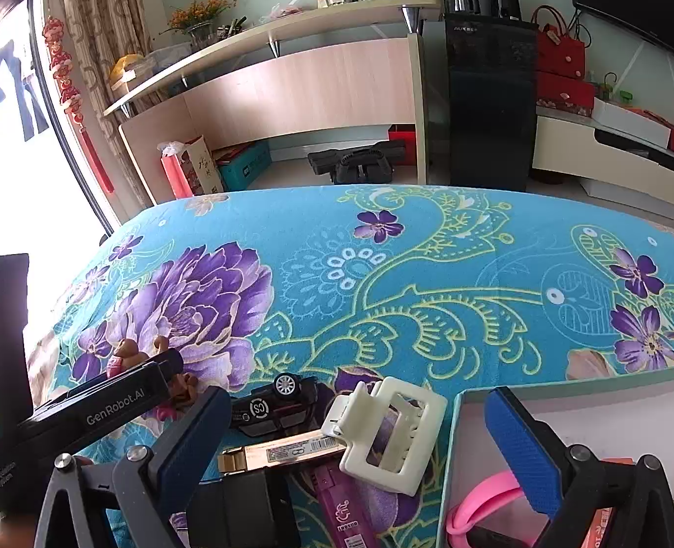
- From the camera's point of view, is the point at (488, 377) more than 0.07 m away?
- Yes.
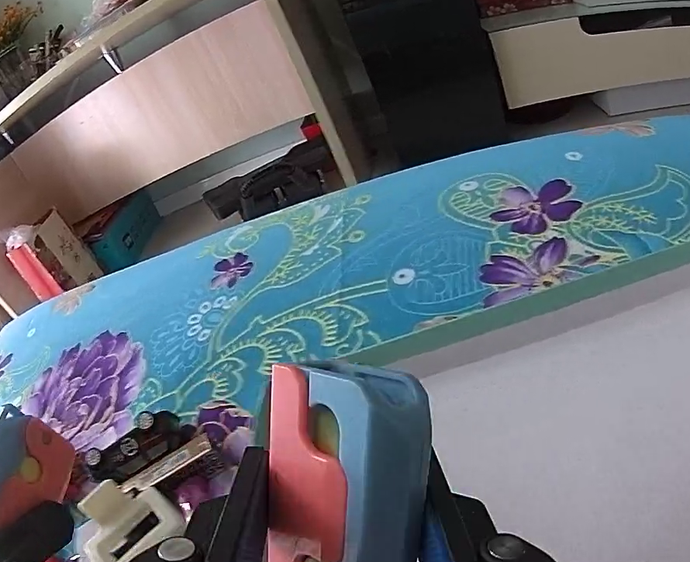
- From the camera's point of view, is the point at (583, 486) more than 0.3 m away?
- No.
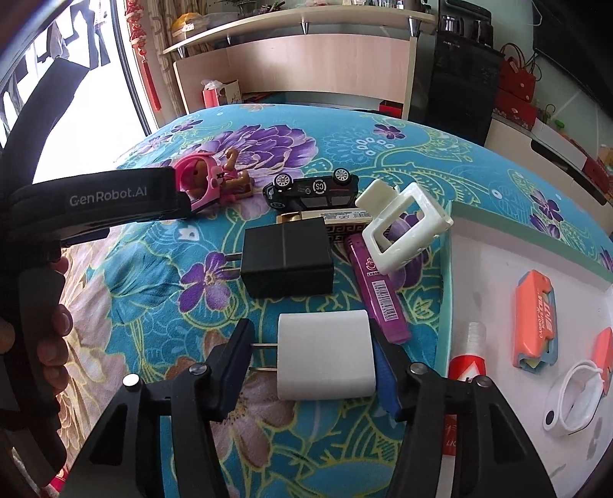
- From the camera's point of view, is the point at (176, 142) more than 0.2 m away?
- Yes.
